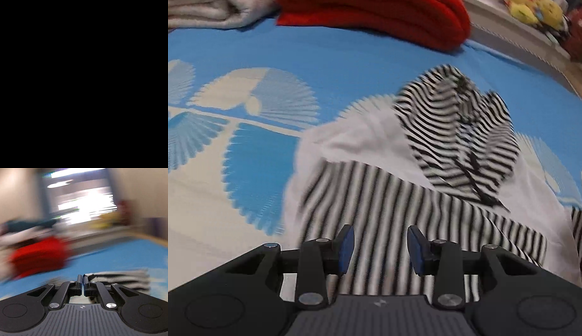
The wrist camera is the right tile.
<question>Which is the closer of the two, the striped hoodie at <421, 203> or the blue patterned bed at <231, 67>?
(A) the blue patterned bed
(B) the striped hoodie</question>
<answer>B</answer>
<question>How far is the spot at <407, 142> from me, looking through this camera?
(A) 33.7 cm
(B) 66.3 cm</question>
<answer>A</answer>
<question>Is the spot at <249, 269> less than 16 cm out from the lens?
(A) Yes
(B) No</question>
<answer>A</answer>
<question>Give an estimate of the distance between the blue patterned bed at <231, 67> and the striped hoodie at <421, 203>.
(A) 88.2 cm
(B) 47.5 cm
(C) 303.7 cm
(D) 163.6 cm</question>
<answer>B</answer>
